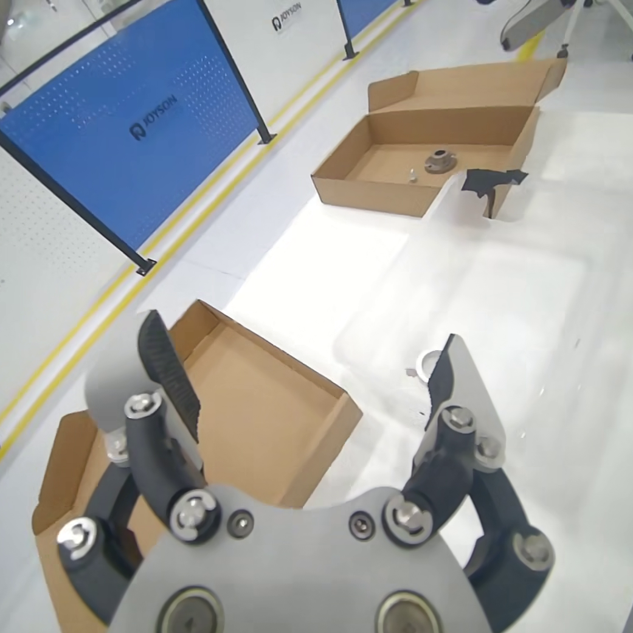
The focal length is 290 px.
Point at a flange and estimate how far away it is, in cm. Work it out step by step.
Pixel: (438, 162)
Opposite edges: (424, 161), (456, 161)
Apparent size = 456 - 424 = 32 px
Physical size ~ 5.4 cm
Depth = focal length * physical size / apparent size = 290 * 5.4 / 32 = 48.9 cm
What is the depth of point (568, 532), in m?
0.223
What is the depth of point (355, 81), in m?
2.256
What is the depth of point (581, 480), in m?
0.238
